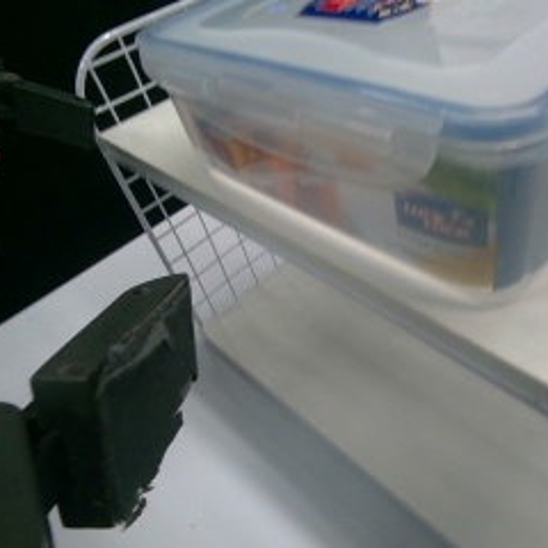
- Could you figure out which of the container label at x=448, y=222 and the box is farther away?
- The container label.
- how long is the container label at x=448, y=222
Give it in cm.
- 2.9 cm.
